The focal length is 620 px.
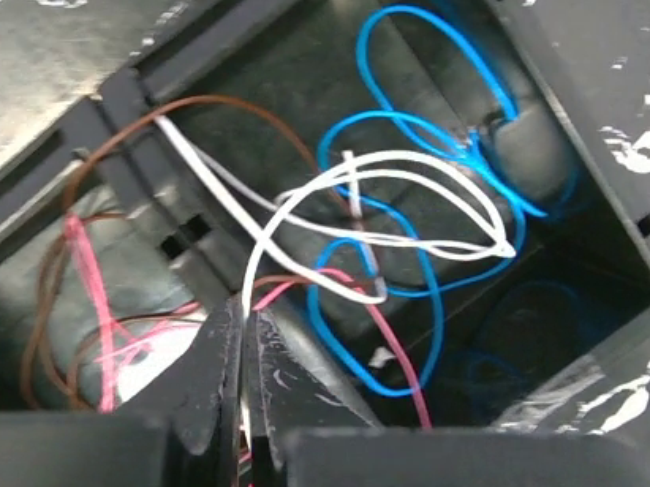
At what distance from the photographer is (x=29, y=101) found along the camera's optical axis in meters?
0.234

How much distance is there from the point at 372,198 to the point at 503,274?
70 millimetres

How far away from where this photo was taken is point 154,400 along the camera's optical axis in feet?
0.288

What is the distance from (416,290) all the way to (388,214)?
3.6cm

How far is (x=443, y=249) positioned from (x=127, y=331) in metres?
0.142

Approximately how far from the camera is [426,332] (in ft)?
0.917

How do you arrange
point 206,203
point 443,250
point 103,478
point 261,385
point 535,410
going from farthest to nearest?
1. point 443,250
2. point 535,410
3. point 206,203
4. point 261,385
5. point 103,478

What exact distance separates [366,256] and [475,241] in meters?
0.049

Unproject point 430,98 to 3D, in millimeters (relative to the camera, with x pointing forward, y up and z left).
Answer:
(263, 60, -44)

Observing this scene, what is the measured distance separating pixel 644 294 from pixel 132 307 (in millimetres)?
193

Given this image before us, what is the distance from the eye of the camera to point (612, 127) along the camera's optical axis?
285mm

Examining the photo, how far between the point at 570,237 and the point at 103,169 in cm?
17.8

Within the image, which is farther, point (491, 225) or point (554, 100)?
point (491, 225)

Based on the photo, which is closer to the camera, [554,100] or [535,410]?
[554,100]

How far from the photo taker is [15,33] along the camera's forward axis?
22.8 centimetres

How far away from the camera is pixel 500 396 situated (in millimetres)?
221

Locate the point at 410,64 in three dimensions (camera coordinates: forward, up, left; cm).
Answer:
(25.8, 7.4, -3.5)

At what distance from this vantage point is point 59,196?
0.208 m

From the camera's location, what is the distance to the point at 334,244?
264 millimetres

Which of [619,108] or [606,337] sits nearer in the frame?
[606,337]

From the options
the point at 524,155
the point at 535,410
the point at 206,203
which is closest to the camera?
the point at 206,203

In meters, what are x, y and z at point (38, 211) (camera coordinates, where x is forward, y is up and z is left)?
(0.204, 0.011, 0.099)

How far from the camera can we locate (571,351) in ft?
0.717
